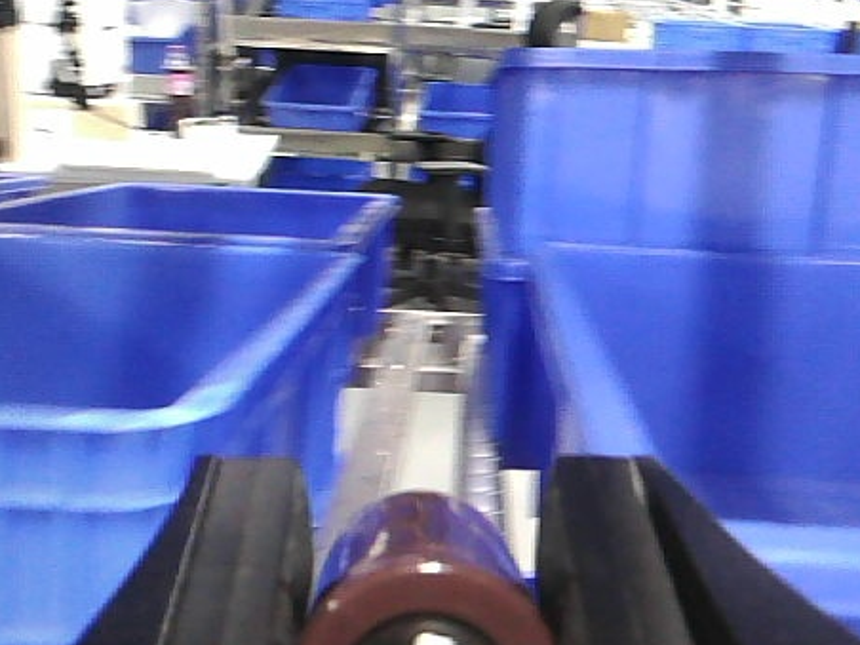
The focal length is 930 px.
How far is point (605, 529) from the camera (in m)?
0.099
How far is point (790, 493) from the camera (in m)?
0.666
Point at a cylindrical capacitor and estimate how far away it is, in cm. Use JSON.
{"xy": [429, 613], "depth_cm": 9.9}
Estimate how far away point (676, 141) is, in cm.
70.3
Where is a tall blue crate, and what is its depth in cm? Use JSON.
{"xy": [708, 147], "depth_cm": 70.2}
